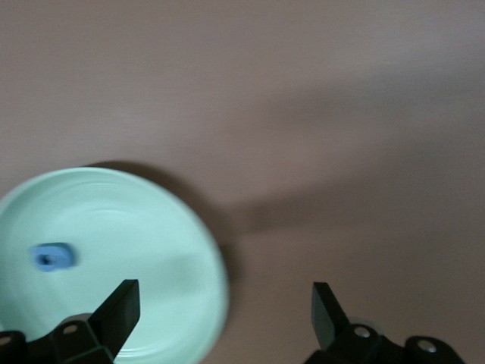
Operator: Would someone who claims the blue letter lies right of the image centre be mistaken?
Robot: Yes.
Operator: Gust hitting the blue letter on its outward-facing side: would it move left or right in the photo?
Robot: Right.
